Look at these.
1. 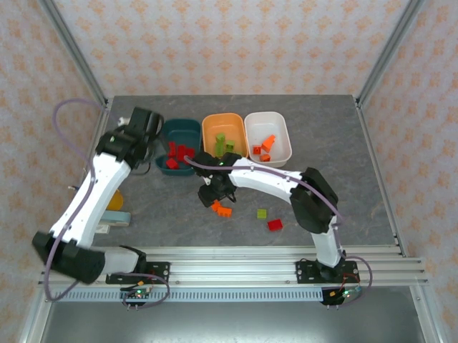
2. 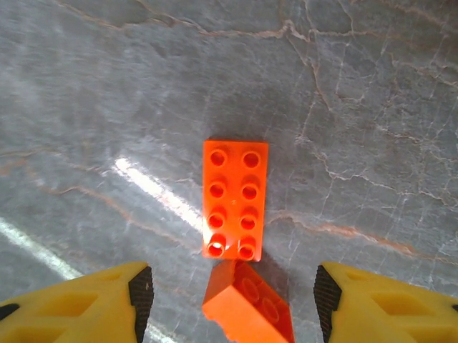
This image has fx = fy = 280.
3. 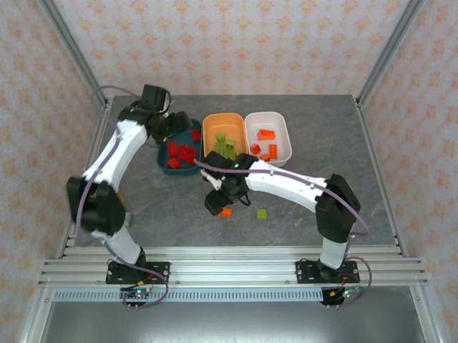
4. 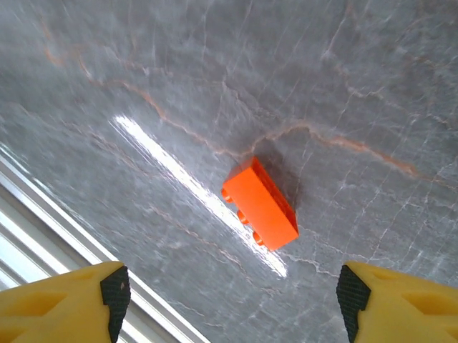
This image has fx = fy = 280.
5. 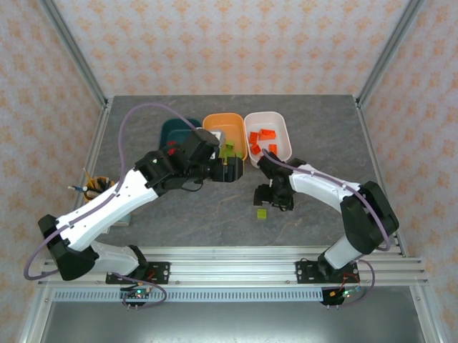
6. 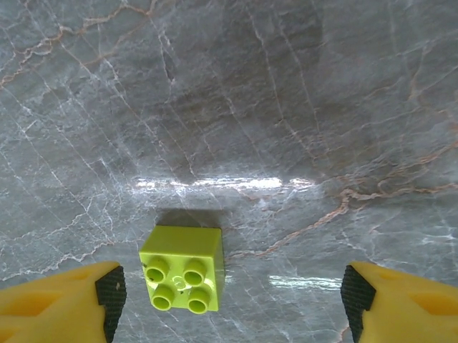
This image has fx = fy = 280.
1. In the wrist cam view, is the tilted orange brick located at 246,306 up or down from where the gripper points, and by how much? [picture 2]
down 4.2 centimeters
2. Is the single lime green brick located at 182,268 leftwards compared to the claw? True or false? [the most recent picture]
true
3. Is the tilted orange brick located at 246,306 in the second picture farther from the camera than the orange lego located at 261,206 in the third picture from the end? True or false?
false
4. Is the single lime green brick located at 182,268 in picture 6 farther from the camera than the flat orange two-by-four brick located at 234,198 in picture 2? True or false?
false
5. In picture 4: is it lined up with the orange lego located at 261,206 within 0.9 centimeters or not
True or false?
false
